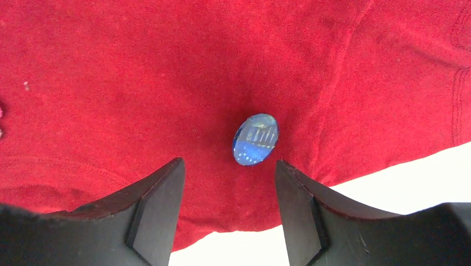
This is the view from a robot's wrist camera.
Q: Exercise: find the lateral displacement from the fingertips to the cloth near (149,73). Answer in a sentence.
A: Seen from the wrist camera, the cloth near (149,73) is offset from the fingertips by 5.1 cm left.
Q: how far forward must the claw go to be level with the cloth near (149,73)
Answer in a sentence.
A: The along-axis distance from the fingertips to the cloth near (149,73) works out to 4.7 cm.
Q: Do we move right or left to line up with the small blue oval disc near (255,138)? Answer in a sentence.
A: Aligning the TCP with the small blue oval disc near (255,138) requires a shift to the right.
Q: What forward distance along the gripper's axis separates the fingertips from the small blue oval disc near (255,138)? Answer in a sentence.
A: Looking down the gripper's axis, the fingertips are behind the small blue oval disc near (255,138) by 3.0 cm.
